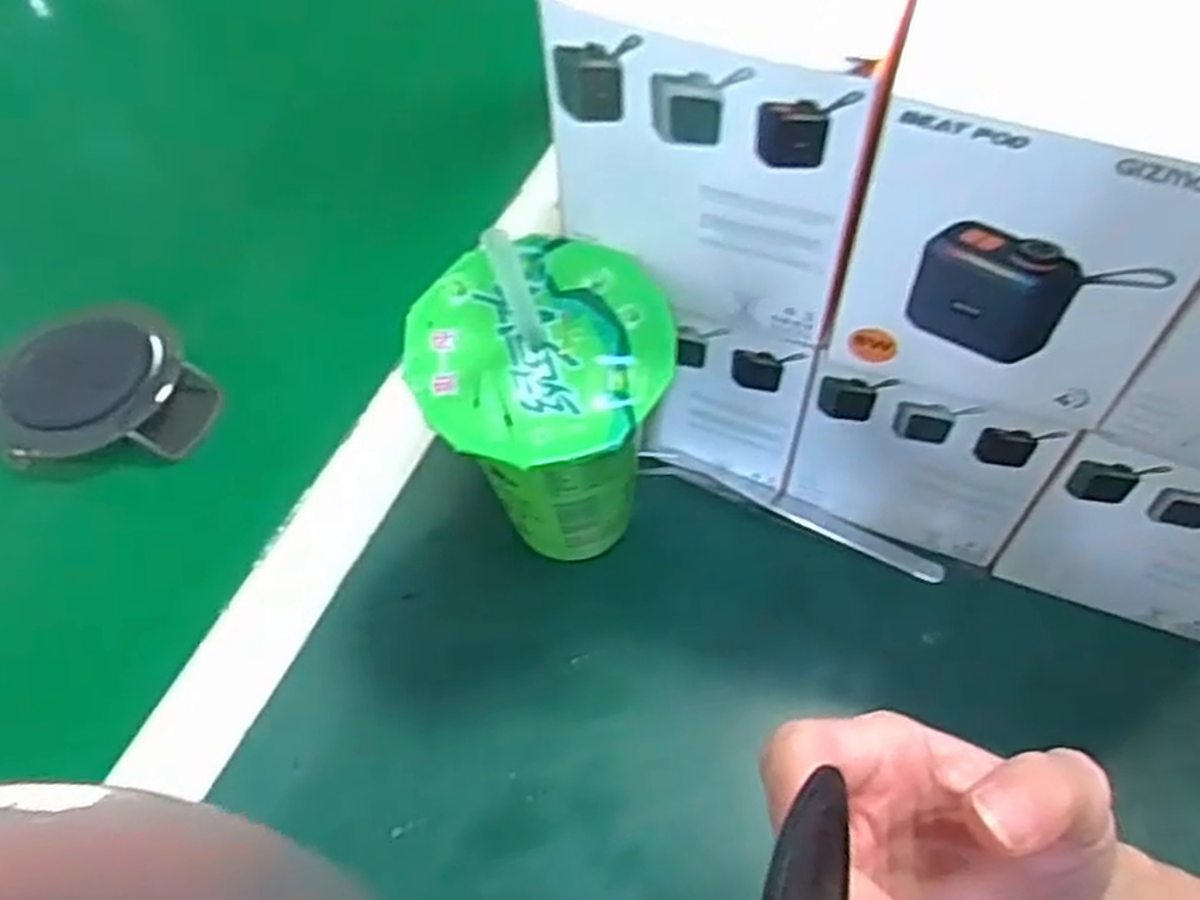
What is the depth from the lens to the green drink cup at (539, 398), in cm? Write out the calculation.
Opposite edges: (553, 236), (553, 561)
Physical size across the line of sight ~ 12.0 cm
Apparent size = 561 - 236 = 325 px
Focal length ~ 970 px
Depth = focal length * physical size / apparent size = 970 * 12.0 / 325 = 35.8 cm
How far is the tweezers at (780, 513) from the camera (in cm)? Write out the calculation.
Opposite edges: (641, 454), (945, 575)
Physical size across the line of sight ~ 14.9 cm
Apparent size = sqrt((945 - 641)**2 + (575 - 454)**2) = 327 px
Depth = focal length * physical size / apparent size = 970 * 14.9 / 327 = 44.2 cm
